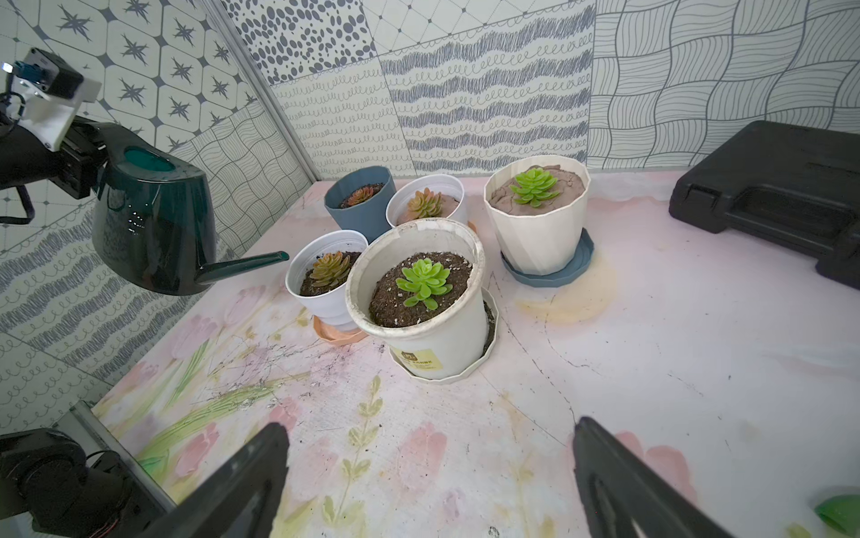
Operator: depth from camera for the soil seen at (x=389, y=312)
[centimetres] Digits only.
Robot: 35.8
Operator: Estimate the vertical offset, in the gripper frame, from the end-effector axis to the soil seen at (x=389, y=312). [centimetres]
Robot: down: 12.1
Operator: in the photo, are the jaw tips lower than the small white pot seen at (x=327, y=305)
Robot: yes
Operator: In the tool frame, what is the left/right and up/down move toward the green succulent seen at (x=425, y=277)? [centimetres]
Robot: left: 0.3; down: 8.1
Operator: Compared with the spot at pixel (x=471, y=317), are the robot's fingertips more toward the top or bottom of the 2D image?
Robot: bottom
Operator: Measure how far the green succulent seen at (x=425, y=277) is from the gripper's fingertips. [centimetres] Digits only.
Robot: 25.5
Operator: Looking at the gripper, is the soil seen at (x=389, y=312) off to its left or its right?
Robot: left
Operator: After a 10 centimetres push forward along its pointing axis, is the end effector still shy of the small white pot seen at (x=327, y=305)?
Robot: yes
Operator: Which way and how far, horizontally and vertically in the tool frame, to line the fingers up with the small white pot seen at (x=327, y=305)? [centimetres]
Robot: left: 13.9; down: 14.5
